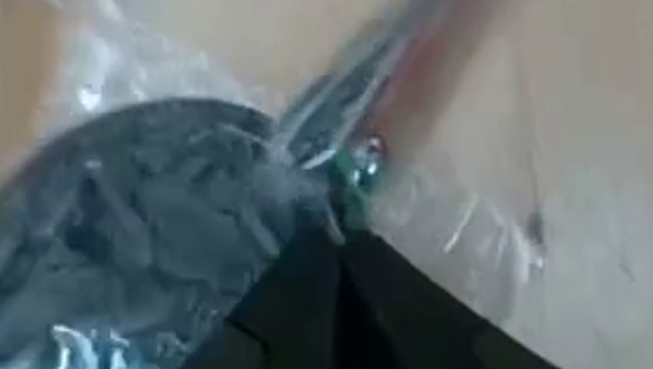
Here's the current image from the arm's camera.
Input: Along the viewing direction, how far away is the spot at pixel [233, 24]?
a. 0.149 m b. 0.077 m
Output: a
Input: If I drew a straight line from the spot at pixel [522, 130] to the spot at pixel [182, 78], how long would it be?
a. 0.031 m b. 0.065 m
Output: b
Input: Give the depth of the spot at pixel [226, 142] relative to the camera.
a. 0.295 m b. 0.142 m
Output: b
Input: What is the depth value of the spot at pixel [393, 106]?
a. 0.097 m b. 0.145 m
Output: b
